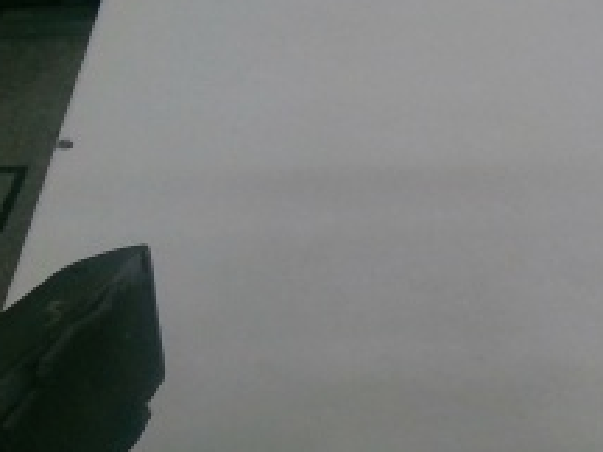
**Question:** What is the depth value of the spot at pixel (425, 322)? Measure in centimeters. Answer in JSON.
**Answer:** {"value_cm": 13.5}

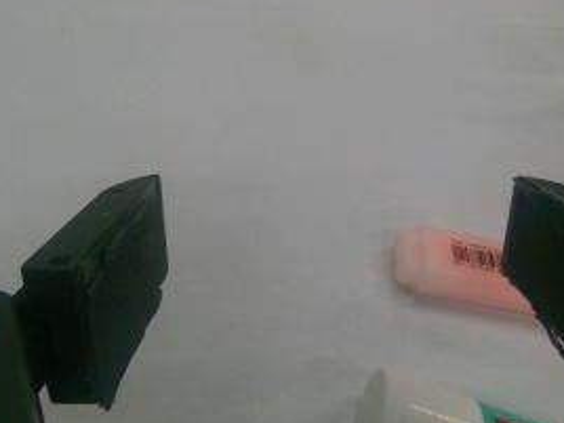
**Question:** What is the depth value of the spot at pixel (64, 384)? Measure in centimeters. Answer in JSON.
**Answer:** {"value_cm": 6.8}

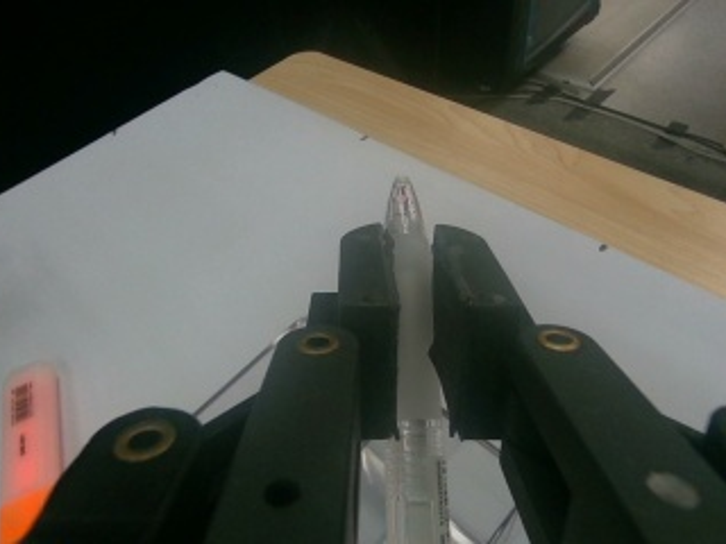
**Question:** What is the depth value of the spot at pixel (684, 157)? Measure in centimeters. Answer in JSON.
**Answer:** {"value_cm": 136.1}

